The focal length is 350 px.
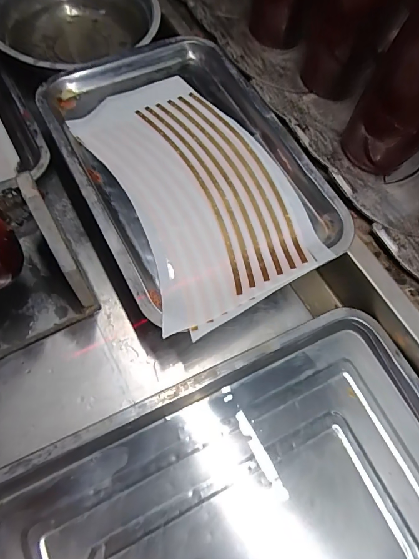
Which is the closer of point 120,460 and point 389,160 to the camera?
point 120,460

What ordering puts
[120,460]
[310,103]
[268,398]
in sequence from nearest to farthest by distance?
[120,460]
[268,398]
[310,103]

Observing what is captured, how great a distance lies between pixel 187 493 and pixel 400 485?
177mm

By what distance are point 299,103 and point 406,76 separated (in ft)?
0.435

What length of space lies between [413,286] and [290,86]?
0.274 meters

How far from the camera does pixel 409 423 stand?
12.49 inches

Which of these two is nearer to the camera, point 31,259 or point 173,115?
point 31,259

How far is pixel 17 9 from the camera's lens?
0.436m

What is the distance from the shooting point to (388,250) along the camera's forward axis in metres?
0.358

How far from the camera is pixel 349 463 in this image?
0.302 metres

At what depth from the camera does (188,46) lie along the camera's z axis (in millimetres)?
388

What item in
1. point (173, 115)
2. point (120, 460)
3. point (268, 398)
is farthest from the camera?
point (173, 115)

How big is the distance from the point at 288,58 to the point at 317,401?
41.0 centimetres

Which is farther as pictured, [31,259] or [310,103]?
[310,103]

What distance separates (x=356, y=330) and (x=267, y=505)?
0.173 metres

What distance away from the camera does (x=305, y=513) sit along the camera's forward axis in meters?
0.287

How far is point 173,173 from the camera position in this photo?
340mm

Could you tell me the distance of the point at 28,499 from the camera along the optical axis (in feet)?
0.861

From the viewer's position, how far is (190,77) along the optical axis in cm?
38.7

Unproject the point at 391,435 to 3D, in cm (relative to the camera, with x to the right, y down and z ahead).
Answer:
(16.0, 13.7, 31.4)

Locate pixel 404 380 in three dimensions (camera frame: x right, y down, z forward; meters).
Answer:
(0.180, 0.093, 0.327)

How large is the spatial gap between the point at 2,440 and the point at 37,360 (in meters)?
0.066

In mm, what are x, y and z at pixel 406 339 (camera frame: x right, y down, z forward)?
(180, 55, 326)
